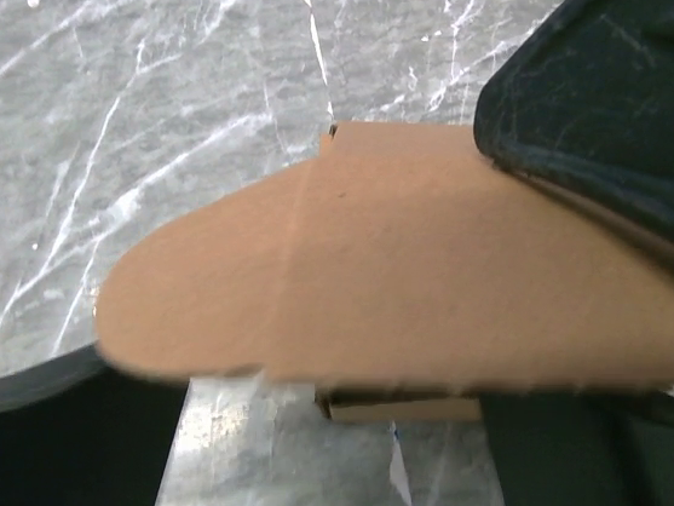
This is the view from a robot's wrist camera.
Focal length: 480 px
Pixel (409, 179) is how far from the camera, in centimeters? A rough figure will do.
Roughly 9 cm from the viewpoint.
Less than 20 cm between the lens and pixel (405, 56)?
No.
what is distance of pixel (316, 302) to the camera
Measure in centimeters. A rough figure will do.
7 cm.
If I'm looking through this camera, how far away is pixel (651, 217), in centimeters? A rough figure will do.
Its depth is about 6 cm.
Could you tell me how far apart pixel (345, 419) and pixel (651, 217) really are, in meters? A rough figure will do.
Somewhere around 0.16 m.
